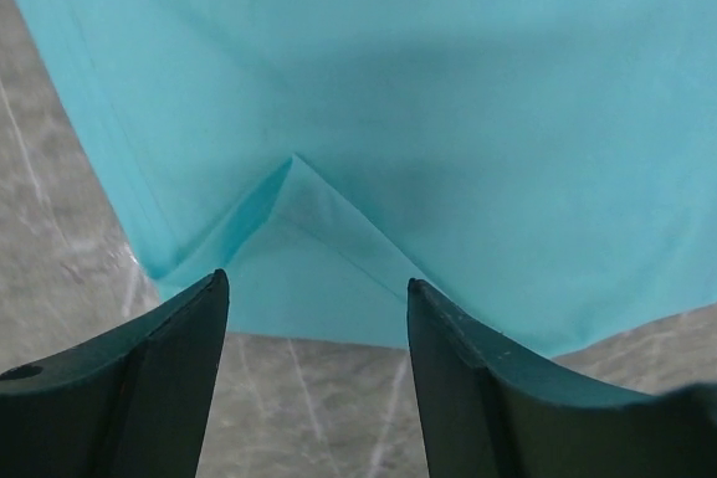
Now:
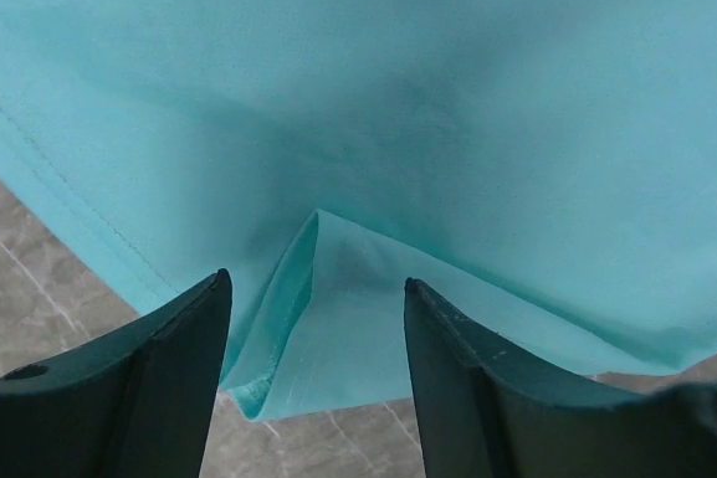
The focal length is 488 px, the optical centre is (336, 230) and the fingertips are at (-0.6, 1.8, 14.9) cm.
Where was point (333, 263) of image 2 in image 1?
[290, 202]
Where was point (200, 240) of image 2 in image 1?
[191, 154]
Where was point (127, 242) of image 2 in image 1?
[126, 138]
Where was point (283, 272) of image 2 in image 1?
[247, 199]
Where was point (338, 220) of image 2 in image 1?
[306, 168]
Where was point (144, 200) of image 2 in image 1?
[157, 106]
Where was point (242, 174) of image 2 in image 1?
[244, 107]
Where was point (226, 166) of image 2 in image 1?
[233, 98]
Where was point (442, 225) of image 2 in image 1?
[381, 197]
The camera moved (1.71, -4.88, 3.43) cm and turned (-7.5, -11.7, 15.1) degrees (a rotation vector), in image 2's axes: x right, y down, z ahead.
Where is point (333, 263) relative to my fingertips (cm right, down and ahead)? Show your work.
Match in image 1: (290, 202)
Lens distortion: small
Without the rotation = (290, 202) rotated by (7.5, 11.7, -15.1) degrees = (375, 138)
Parallax in y = 138 - 263 = -125 px
Pixels from centre = 138 - 230 = -92 px
Depth = (focal length * move down - pixels from centre * move ahead) / parallax = (488 * (-4.88) - (-92) * 3.43) / (-125) = (-2381.44 - (-315.56)) / (-125) = -2065.88 / (-125) = 16.5 cm
Right of the camera = (x - centre x) * depth / focal length = (333 - 336) * 16.5 / 488 = -0.1 cm
Down from the camera = (y - centre y) * depth / focal length = (263 - 230) * 16.5 / 488 = 1.1 cm
Offset = (right, down, depth) - fingertips = (-0.1, 1.1, 16.5) - (-0.6, 1.8, 14.9) = (0.5, -0.7, 1.6) cm
Between the fingers? no
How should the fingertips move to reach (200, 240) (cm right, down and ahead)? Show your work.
Match in image 1: (191, 154)
Lens distortion: small
Without the rotation = (191, 154) rotated by (7.5, 11.7, -15.1) degrees = (269, 119)
Parallax in y = 119 - 240 = -121 px
Pixels from centre = 119 - 230 = -111 px
Depth = (focal length * move down - pixels from centre * move ahead) / parallax = (488 * (-4.88) - (-111) * 3.43) / (-121) = (-2381.44 - (-380.73)) / (-121) = -2000.71 / (-121) = 16.5 cm
Right of the camera = (x - centre x) * depth / focal length = (200 - 336) * 16.5 / 488 = -4.6 cm
Down from the camera = (y - centre y) * depth / focal length = (240 - 230) * 16.5 / 488 = 0.3 cm
Offset = (right, down, depth) - fingertips = (-4.6, 0.3, 16.5) - (-0.6, 1.8, 14.9) = (-4.0, -1.5, 1.6) cm
Between the fingers? no
